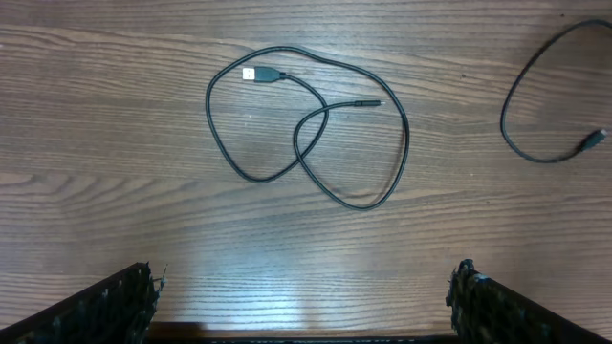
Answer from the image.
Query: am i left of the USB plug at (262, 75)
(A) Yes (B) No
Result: B
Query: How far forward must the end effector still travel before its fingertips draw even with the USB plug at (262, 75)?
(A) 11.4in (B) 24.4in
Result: A
